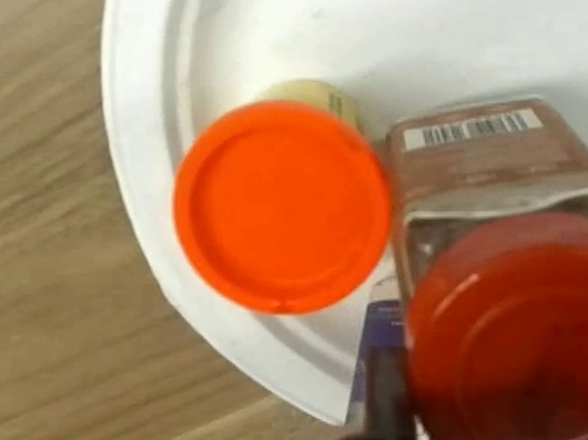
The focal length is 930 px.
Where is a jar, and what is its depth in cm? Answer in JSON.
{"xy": [549, 364], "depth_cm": 14.6}
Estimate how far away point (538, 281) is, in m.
0.142
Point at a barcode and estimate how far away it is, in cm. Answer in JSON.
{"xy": [521, 120], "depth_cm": 21.6}
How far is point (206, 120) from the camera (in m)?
0.253
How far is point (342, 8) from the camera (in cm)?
24.7
